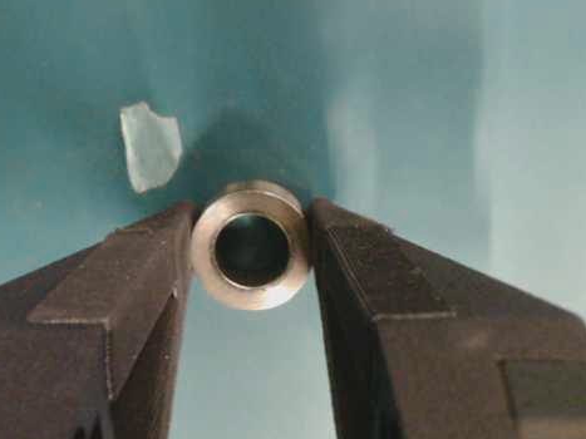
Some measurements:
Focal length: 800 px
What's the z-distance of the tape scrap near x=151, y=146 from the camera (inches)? 6.6in
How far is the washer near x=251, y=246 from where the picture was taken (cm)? 17.6cm
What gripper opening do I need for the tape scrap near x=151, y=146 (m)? 0.012m
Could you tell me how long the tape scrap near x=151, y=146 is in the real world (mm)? 18mm
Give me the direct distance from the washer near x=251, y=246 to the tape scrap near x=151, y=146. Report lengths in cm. 3.2cm
